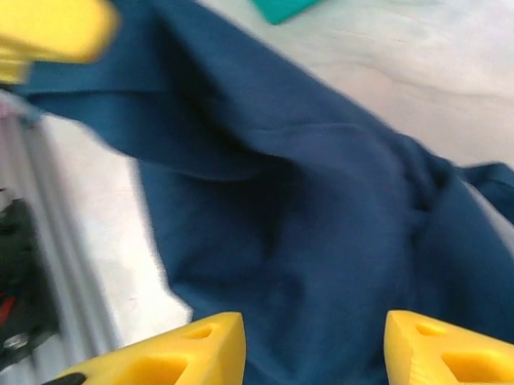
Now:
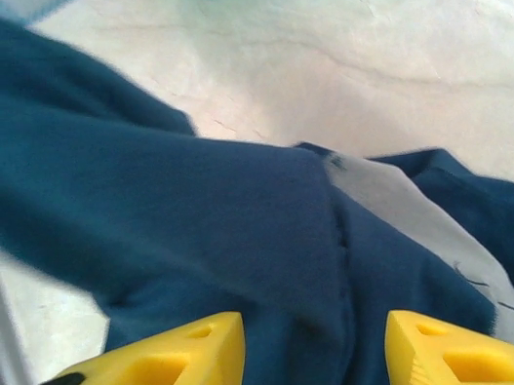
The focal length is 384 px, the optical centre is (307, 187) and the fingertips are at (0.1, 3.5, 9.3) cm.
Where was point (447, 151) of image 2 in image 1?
[506, 165]
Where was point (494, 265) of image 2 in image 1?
out of view
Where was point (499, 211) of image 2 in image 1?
out of view
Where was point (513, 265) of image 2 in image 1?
out of view
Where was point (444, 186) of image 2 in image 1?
[503, 197]
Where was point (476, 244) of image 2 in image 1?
out of view
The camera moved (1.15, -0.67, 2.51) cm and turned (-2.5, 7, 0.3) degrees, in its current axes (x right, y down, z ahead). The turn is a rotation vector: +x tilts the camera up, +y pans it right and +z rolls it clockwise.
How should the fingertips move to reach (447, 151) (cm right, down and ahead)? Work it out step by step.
Same point in image 1: (506, 165)
Lens distortion: small
Without the rotation = (506, 165) rotated by (2.5, -7, -0.3) degrees = (450, 149)
Shift in x = 450 - 447 = 3 px, too small to triangulate
Depth ≈ 27.5 cm
Right of the camera = (x - centre x) * depth / focal length = (447 - 307) * 27.5 / 384 = 10.0 cm
Down from the camera = (y - centre y) * depth / focal length = (151 - 187) * 27.5 / 384 = -2.6 cm
From the fingertips = (right, down, depth) - fingertips = (10.0, -2.6, 27.5) - (0.1, 3.5, 9.3) = (9.9, -6.1, 18.2) cm
Is that point where the fingertips would close? no
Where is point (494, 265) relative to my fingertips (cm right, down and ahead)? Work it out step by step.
Same point in image 1: out of view, so can't triangulate
Depth ≈ 19.7 cm
Right of the camera = (x - centre x) * depth / focal length = (494 - 307) * 19.7 / 384 = 9.6 cm
Down from the camera = (y - centre y) * depth / focal length = (265 - 187) * 19.7 / 384 = 4.0 cm
From the fingertips = (right, down, depth) - fingertips = (9.6, 4.0, 19.7) - (0.1, 3.5, 9.3) = (9.5, 0.5, 10.4) cm
Is that point where the fingertips would close? no
